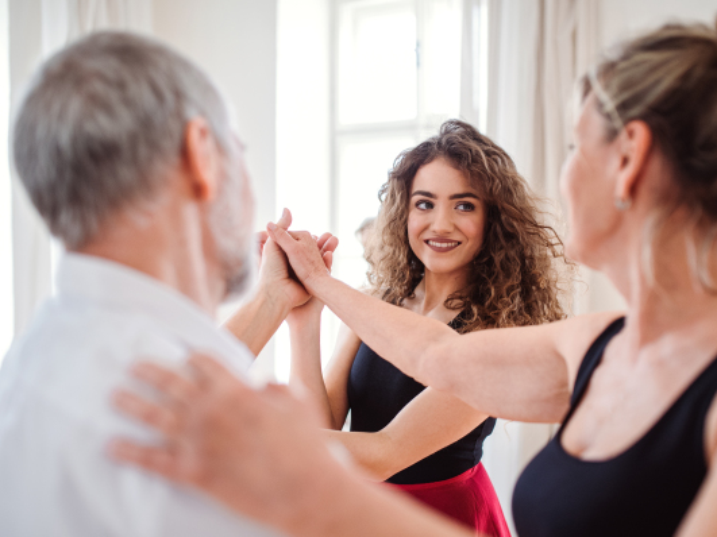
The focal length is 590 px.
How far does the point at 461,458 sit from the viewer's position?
5.52ft

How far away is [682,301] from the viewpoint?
855 millimetres

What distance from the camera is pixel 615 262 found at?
3.07 ft

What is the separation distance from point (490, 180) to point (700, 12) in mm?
1800

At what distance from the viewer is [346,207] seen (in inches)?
167

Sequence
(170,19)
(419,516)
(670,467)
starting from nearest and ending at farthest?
(419,516) → (670,467) → (170,19)

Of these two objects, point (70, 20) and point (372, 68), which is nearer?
point (70, 20)

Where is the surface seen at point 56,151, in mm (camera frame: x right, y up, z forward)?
(-349, 135, 683)

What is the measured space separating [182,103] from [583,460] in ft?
2.48

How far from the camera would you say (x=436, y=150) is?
74.3 inches

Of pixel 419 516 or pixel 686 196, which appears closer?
pixel 419 516

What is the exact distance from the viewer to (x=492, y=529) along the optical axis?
168 cm

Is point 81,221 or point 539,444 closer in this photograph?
point 81,221

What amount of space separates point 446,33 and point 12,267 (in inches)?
103

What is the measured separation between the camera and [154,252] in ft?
2.38

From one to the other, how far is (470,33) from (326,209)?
1.59m

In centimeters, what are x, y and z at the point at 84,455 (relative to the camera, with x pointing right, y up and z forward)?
(-27, -18, 58)

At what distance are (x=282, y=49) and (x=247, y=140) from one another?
610 millimetres

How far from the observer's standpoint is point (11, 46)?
2.86 meters

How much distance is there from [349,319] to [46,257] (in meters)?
2.06

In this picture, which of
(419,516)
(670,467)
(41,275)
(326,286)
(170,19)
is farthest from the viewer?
(170,19)

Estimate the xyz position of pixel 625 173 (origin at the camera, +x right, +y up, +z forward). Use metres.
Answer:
(0.39, 0.14, 0.86)

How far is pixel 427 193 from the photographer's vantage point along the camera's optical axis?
6.14 ft
